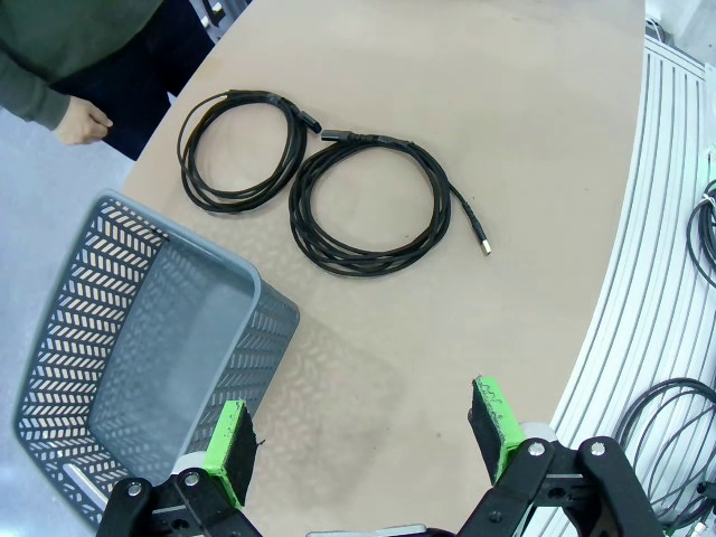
Depth estimate for pixel (x=695, y=256), please. I need it in mm. Roughly is fine. Just the number. 433
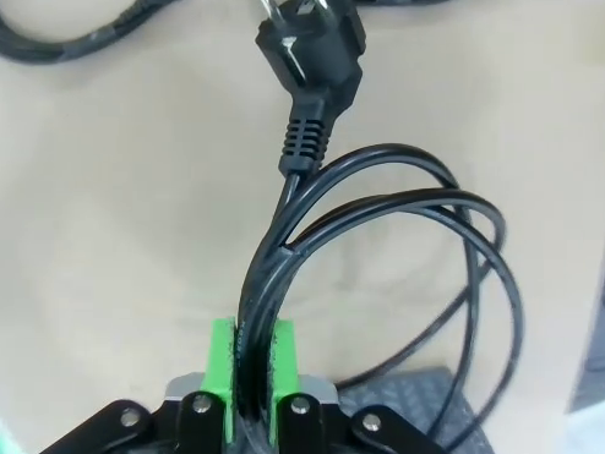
Depth estimate for pixel (x=170, y=356), please. I need it in mm. Roughly is fine. Just the number. 327
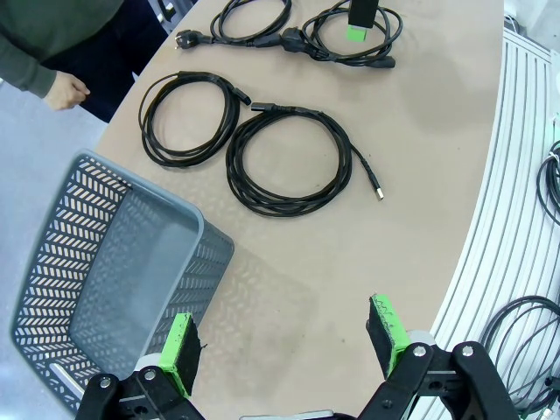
Depth estimate for the thin coil seen at (x=235, y=171), please. I need it in mm. Roughly is fine. Just the number. 420
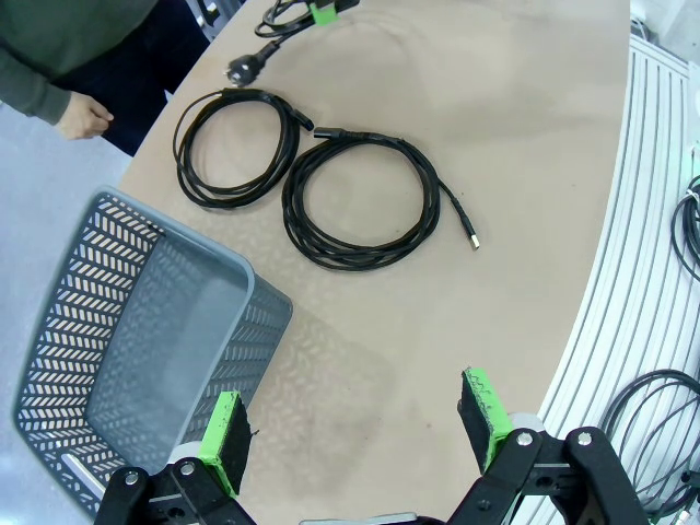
Depth estimate for pixel (x=57, y=44), please. I need it in mm. Roughly is fine. Just the number. 438
